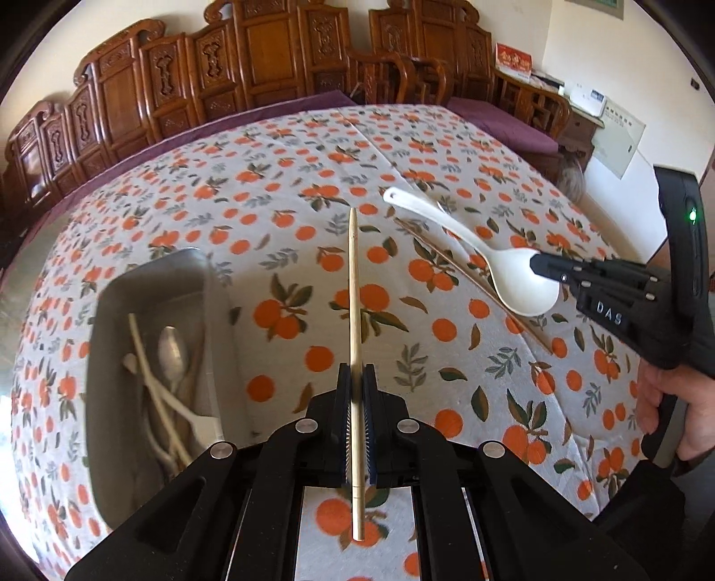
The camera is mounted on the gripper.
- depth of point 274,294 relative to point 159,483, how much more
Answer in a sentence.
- Depth difference is 3.9 inches.
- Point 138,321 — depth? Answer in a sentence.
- It's 8.2 inches away.
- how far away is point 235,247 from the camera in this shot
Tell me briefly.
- Around 10.4 inches.
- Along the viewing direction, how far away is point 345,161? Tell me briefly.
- About 14.3 inches from the camera.
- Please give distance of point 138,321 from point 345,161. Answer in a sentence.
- It's about 13.3 inches.
